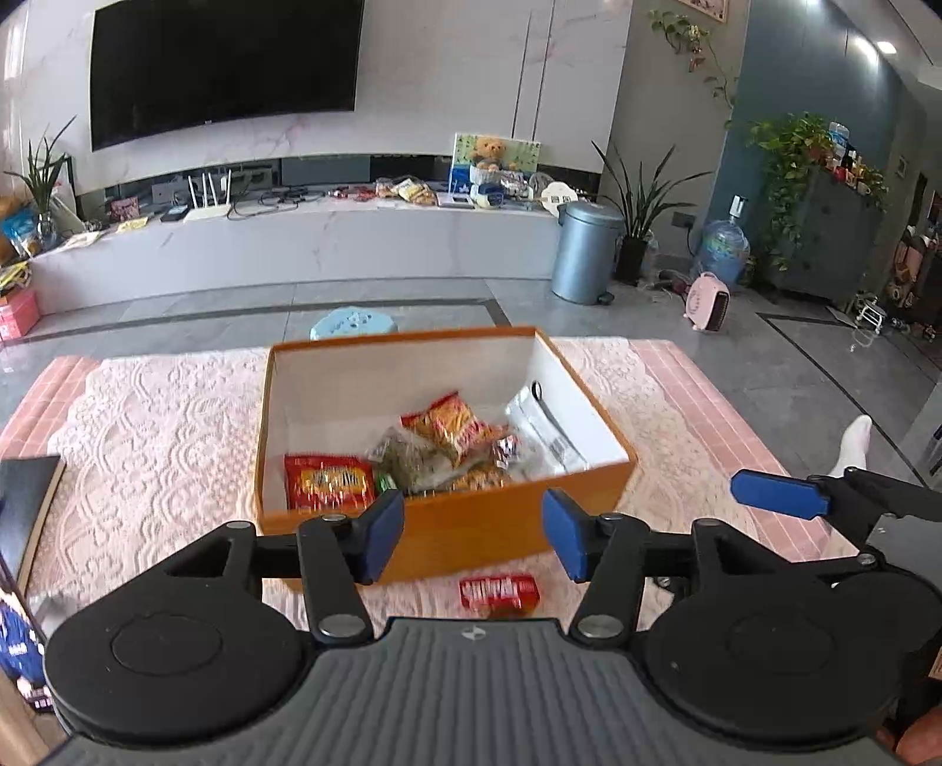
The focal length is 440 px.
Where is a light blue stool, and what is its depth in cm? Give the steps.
Position in the image: (348, 320)
Edges: (315, 324), (391, 318)
Size in the image = sqrt((391 - 315)^2 + (324 - 318)^2) = 76 px
True size: about 21.6 cm
Depth = focal length * true size / size in the image = 440 * 21.6 / 76 = 125.1 cm
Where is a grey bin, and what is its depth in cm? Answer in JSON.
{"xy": [593, 227], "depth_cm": 161.1}
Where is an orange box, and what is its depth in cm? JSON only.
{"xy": [335, 395], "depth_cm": 47.4}
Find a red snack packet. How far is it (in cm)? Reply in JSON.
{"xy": [501, 594], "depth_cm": 34.8}
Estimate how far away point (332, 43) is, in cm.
122.0
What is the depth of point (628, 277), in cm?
208.1
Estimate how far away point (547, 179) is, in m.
1.854
